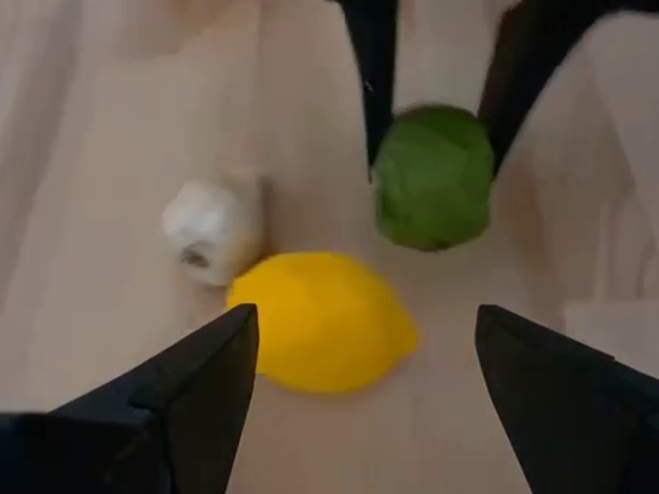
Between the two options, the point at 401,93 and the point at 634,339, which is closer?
the point at 634,339

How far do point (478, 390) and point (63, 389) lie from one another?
172 millimetres

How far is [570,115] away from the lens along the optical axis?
22.5cm

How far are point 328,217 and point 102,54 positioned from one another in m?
0.184

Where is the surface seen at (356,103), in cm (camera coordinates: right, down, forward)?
(1.4, -7.7, 23.9)

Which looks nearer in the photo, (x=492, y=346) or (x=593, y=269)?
(x=492, y=346)

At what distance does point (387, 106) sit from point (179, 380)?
4.52 inches

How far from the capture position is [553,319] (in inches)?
7.17

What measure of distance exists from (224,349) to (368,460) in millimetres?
110

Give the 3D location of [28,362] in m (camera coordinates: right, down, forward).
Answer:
(-0.132, 0.051, 0.194)

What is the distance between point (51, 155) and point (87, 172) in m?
0.027

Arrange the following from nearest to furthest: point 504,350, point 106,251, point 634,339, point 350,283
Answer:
point 504,350, point 350,283, point 634,339, point 106,251

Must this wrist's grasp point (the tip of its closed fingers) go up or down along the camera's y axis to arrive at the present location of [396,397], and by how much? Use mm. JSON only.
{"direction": "down", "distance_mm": 39}

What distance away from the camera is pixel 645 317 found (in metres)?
0.179

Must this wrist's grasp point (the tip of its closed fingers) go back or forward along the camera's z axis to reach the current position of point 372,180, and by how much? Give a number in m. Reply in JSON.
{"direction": "forward", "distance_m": 0.047}

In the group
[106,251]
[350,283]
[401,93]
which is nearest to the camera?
[350,283]

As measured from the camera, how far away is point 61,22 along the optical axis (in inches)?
11.36

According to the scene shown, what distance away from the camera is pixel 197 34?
10.74 inches

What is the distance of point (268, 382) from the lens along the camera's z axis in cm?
18.1

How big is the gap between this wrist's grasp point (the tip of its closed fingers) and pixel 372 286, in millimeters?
45

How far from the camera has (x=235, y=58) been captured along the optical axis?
0.858 feet

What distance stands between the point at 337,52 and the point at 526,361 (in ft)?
0.727

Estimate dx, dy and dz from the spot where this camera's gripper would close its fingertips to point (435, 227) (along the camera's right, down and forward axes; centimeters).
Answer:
(2.4, -2.7, 3.6)

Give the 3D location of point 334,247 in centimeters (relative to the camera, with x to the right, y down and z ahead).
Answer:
(0.2, 0.0, 20.4)

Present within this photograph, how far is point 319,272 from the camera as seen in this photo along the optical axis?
0.153 meters

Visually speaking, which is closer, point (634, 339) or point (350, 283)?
point (350, 283)

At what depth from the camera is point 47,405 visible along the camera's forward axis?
0.185 meters
